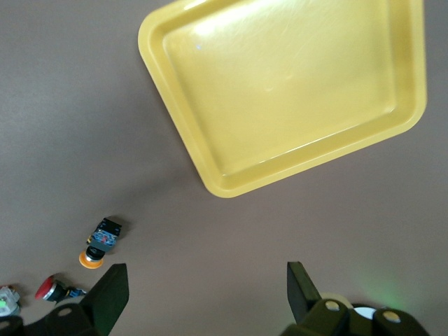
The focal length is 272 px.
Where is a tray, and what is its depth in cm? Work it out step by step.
Location: (294, 90)
Opposite edges: (162, 98), (426, 98)
Apparent span = 426 - 162 = 264 px
Physical span ≈ 35.7 cm
Depth = focal length · physical span / apparent span = 272 · 35.7 / 264 = 36.8 cm
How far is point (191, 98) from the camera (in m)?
0.372
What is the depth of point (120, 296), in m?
0.139
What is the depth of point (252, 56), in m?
0.355
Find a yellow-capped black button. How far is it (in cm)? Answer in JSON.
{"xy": [102, 244], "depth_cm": 43.1}
